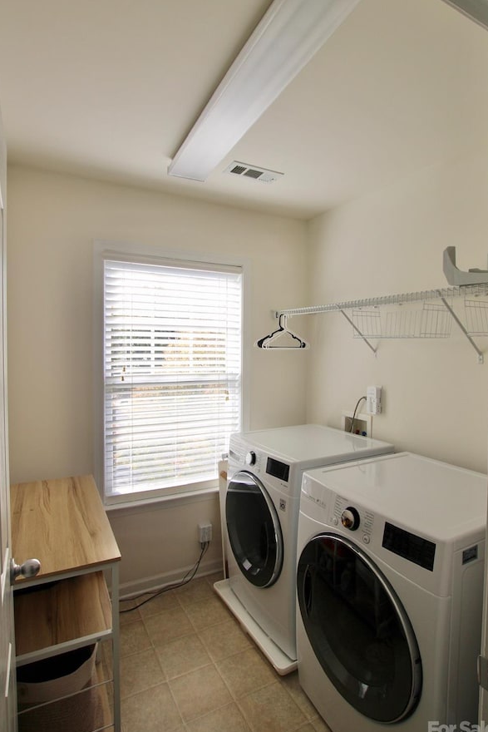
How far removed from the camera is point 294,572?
173 centimetres

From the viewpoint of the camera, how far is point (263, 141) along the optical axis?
1794 millimetres

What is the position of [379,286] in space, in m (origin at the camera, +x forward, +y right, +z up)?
(2.30, 0.80, 0.46)

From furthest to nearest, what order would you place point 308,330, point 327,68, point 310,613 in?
point 308,330 > point 310,613 > point 327,68

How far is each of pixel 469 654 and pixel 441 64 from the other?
1.82m

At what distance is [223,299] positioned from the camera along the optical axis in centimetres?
264

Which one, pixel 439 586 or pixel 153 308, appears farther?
pixel 153 308

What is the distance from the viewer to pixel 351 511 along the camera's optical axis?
1.36 m

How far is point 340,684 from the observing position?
1.40 m

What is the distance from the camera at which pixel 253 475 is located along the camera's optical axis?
2025 mm

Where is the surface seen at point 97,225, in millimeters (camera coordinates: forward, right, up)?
(2265, -838, 806)

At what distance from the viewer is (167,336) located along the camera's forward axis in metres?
2.45

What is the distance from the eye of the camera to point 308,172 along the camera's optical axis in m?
2.11

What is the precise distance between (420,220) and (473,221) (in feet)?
1.02

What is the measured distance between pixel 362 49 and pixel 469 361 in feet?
4.29

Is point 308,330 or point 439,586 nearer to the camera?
point 439,586

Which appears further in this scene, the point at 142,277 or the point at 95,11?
the point at 142,277

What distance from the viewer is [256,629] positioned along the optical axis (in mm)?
2024

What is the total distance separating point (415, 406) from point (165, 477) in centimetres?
154

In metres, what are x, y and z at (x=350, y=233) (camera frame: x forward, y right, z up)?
(2.52, 0.68, 0.85)

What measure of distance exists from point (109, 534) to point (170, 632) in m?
0.99

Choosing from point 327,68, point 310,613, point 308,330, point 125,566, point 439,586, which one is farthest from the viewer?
point 308,330

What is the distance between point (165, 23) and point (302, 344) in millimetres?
1975
